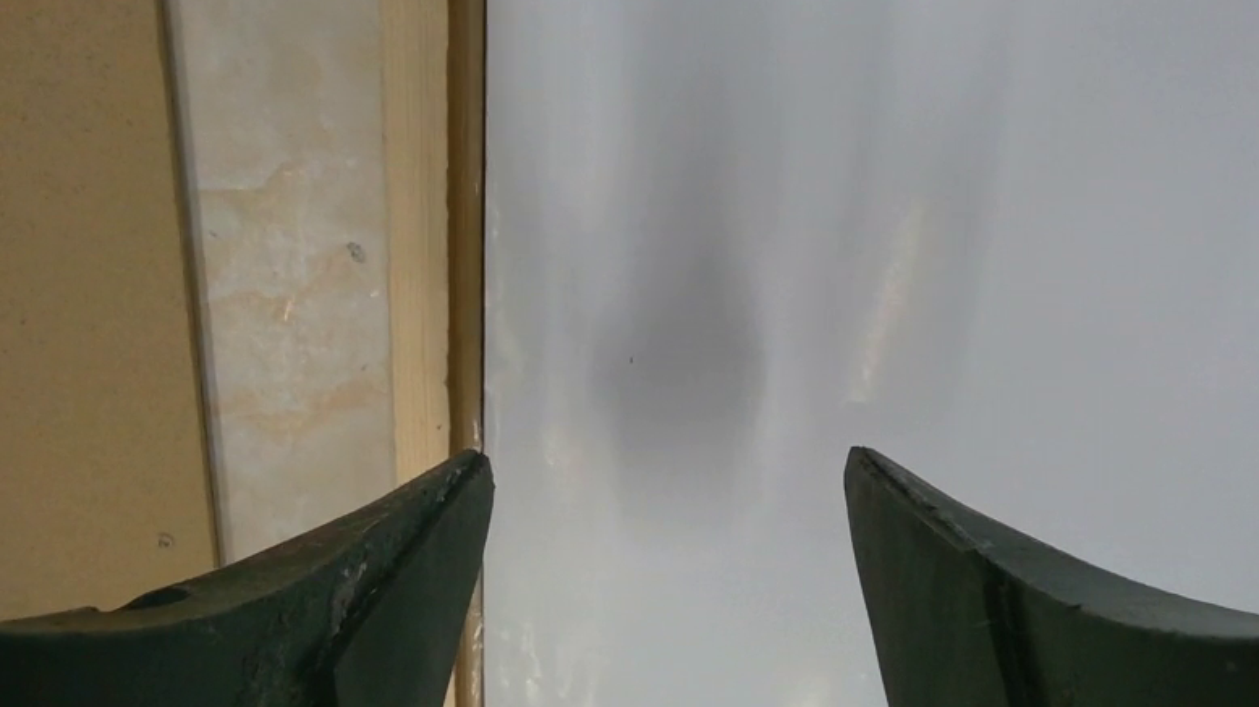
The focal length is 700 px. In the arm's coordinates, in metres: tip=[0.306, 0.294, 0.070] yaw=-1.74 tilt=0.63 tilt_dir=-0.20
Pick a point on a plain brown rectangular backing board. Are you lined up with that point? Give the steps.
Plain brown rectangular backing board: at (107, 521)
Going straight down, the gripper lands at: (667, 395)
Error right in the image ≈ -0.163 m
Error up in the image ≈ -0.039 m
Image right, in the arm's axes = (cos(yaw), sin(yaw)) = (cos(-1.74), sin(-1.74)) = (-0.168, -0.986)
Image up, in the arm's axes = (-sin(yaw), cos(yaw)) = (0.986, -0.168)
Move = error right × image right + error up × image up = -0.163 × (-0.168, -0.986) + (-0.039) × (0.986, -0.168) = (-0.011, 0.167) m
New position = tip + move = (0.306, 0.294) + (-0.011, 0.167) = (0.295, 0.461) m
Length of the move = √((-0.011)² + 0.167²) = 0.167 m
Lined up (within 0.02 m)? 0.167 ≥ 0.02, so no
